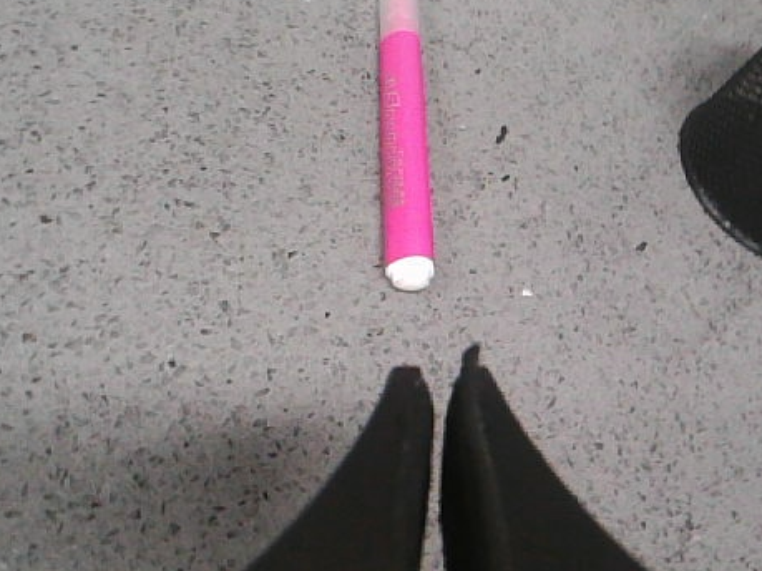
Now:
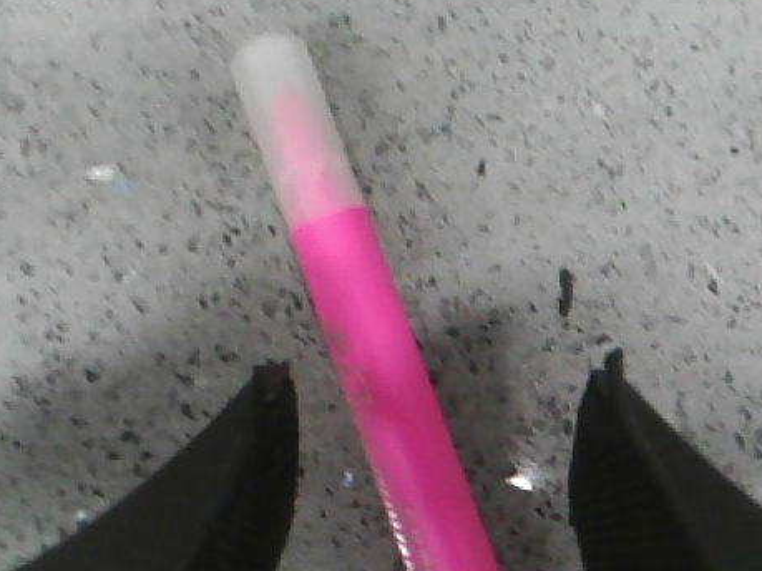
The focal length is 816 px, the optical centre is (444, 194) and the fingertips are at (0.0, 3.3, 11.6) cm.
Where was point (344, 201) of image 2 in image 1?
[413, 32]
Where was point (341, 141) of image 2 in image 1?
[417, 20]
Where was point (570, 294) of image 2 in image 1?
[503, 137]
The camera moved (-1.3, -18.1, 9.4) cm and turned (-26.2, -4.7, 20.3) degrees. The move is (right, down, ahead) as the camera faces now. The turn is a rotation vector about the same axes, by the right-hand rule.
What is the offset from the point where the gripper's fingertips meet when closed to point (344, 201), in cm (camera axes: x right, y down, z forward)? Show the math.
Same point in image 1: (413, 32)
Lens distortion: small
Corrected for the turn = (413, 32) rotated by (26.2, 4.7, -20.3) degrees = (337, -404)
Parallax in y = -404 − 201 = -605 px
Pixels from centre = -404 − 194 = -598 px
Depth = (focal length × move down − pixels from centre × move ahead) ÷ parallax = (816 × (-18.1) − (-598) × 9.4) ÷ (-605) = (-14769.6 − (-5621.2)) ÷ (-605) = -9148.4 ÷ (-605) = 15.1 cm
Right of the camera = (x − centre x) × depth ÷ focal length = (344 − 444) × 15.1 ÷ 816 = -1.9 cm
Down from the camera = (y − centre y) × depth ÷ focal length = (201 − 194) × 15.1 ÷ 816 = 0.1 cm
From the fingertips = (right, down, depth) − fingertips = (-1.9, 0.1, 15.1) − (0.0, 3.3, 11.6) = (-1.9, -3.2, 3.5) cm
If I closed now, would that point be between the fingertips? no
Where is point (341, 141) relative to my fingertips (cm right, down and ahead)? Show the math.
Same point in image 1: (417, 20)
Lens distortion: small
Corrected for the turn = (417, 20) rotated by (26.2, 4.7, -20.3) degrees = (336, -424)
Parallax in y = -424 − 141 = -565 px
Pixels from centre = -424 − 194 = -618 px
Depth = (focal length × move down − pixels from centre × move ahead) ÷ parallax = (816 × (-18.1) − (-618) × 9.4) ÷ (-565) = (-14769.6 − (-5809.2)) ÷ (-565) = -8960.4 ÷ (-565) = 15.9 cm
Right of the camera = (x − centre x) × depth ÷ focal length = (341 − 444) × 15.9 ÷ 816 = -2.0 cm
Down from the camera = (y − centre y) × depth ÷ focal length = (141 − 194) × 15.9 ÷ 816 = -1.0 cm
From the fingertips = (right, down, depth) − fingertips = (-2.0, -1.0, 15.9) − (0.0, 3.3, 11.6) = (-2.0, -4.3, 4.3) cm
If I closed now, would that point be between the fingertips? no
